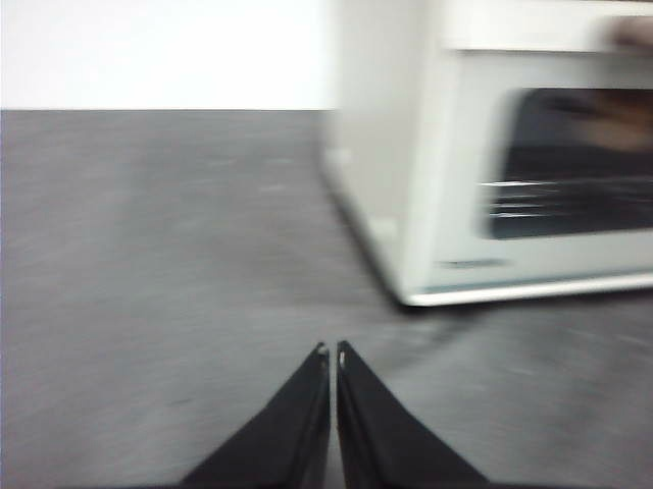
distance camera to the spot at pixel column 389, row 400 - 0.09 m
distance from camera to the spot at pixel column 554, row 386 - 0.27 m
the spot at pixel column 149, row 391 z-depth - 0.25 m
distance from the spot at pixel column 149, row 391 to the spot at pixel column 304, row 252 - 0.16 m
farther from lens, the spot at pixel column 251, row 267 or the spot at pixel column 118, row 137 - The spot at pixel column 118, row 137
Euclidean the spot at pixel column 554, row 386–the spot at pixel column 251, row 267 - 0.22 m
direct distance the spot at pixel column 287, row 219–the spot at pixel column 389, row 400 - 0.34 m
